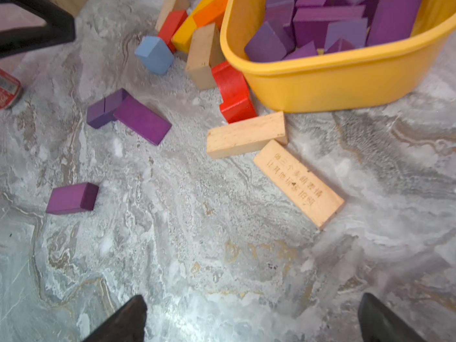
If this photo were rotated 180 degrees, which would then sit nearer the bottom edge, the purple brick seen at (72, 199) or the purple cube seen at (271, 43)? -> The purple cube.
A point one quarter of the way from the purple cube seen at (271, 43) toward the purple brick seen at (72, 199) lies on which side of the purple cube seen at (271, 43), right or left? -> Left.
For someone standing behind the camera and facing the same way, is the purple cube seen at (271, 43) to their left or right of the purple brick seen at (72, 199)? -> Right.
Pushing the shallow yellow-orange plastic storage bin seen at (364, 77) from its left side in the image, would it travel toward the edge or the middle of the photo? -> The edge.
